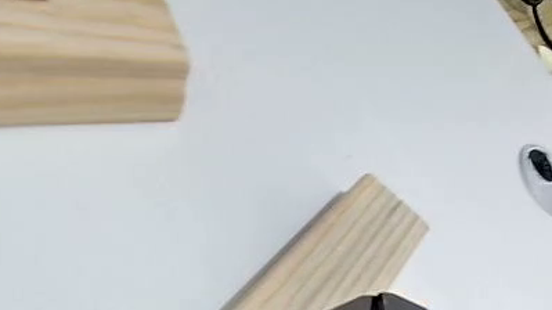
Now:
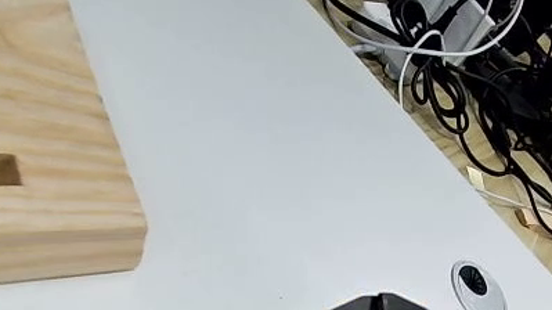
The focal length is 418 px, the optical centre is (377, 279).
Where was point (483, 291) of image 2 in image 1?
[551, 178]
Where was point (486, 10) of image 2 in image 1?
out of view
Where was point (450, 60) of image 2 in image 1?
out of view
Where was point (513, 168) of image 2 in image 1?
out of view
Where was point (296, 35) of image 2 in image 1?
out of view
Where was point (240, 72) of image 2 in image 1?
out of view
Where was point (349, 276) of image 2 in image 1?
[417, 144]
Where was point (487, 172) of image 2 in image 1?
out of view
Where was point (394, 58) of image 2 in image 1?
out of view
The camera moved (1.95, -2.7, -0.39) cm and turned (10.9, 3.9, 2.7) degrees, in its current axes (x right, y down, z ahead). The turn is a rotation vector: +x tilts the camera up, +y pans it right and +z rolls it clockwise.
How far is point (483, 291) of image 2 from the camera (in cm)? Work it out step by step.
Same point in image 1: (551, 178)
Lens distortion: small
Without the rotation = (551, 178) rotated by (-10.9, -3.9, -2.7) degrees = (511, 254)
Disparity in y = 254 - 291 = -37 px
Pixels from centre = 254 - 279 = -25 px
Depth = (focal length · move down - pixels from centre · move ahead) / disparity = (418 · (-2.7) - (-25) · (-0.39)) / (-37) = (-1128.6 - 9.75) / (-37) = -1138.35 / (-37) = 30.8 cm
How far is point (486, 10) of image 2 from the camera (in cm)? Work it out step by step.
Same point in image 1: out of view, so can't triangulate
Estimated depth ≈ 46.8 cm
